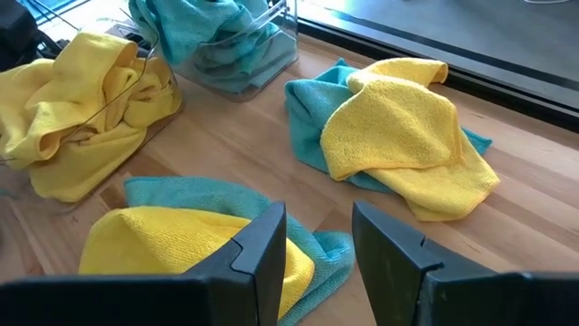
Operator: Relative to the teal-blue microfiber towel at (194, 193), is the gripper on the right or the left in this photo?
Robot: right
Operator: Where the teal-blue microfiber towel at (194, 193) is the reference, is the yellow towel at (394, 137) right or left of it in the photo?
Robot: right
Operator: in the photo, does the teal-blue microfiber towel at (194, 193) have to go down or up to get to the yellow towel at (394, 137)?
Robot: up
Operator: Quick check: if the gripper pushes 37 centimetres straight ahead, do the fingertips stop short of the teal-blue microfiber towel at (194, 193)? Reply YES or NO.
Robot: NO
